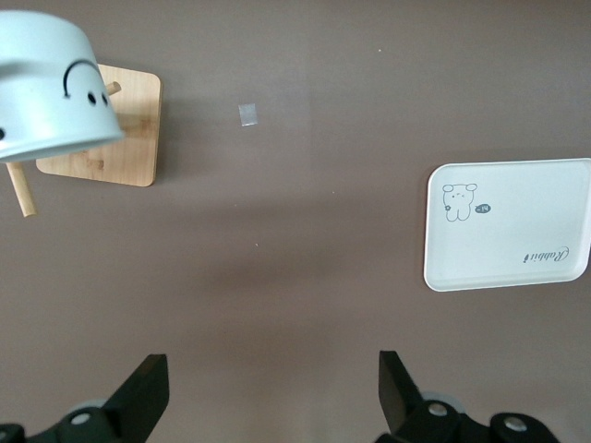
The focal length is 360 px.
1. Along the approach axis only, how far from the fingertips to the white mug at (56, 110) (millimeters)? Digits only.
104
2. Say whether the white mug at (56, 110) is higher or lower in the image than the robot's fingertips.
higher
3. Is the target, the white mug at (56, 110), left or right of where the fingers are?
left
